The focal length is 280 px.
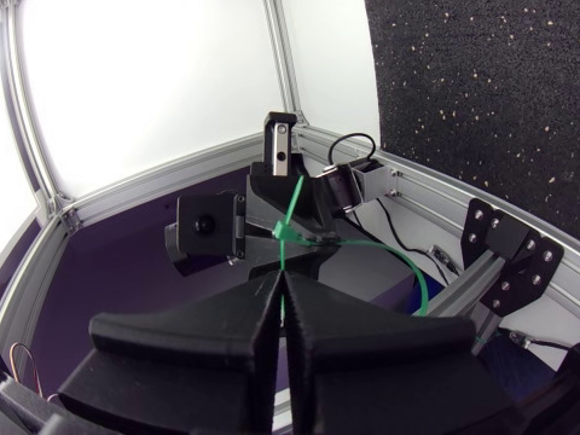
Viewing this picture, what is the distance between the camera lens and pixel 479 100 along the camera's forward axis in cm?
27.0

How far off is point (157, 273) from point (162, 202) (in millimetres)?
951

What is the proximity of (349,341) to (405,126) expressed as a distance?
455mm

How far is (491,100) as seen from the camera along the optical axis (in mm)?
253

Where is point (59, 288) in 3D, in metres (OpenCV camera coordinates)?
(-2.225, 0.726, 1.909)

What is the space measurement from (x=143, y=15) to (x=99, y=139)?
0.352m

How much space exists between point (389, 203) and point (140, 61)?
698 mm

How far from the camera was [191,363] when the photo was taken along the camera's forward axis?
0.038 meters

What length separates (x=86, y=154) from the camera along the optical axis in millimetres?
574

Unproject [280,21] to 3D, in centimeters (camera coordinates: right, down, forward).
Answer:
(-2.3, -53.9, 61.6)

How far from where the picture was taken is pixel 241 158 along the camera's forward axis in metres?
0.744

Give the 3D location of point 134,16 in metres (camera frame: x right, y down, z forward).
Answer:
(-0.399, -0.510, 0.477)

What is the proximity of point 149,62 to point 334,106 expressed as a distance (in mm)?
489

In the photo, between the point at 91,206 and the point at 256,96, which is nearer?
the point at 91,206

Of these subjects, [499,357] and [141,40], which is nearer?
[499,357]

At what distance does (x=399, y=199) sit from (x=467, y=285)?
26.3cm

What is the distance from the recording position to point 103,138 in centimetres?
58.3

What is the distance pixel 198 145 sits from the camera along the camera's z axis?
0.716 metres

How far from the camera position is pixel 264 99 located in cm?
74.1

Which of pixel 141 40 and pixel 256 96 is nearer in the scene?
pixel 141 40

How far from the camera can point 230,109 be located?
0.711 meters

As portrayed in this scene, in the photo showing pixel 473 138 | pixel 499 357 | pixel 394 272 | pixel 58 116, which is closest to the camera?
pixel 473 138

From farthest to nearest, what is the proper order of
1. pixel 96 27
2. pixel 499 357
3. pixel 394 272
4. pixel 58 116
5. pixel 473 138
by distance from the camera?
pixel 394 272
pixel 58 116
pixel 96 27
pixel 499 357
pixel 473 138
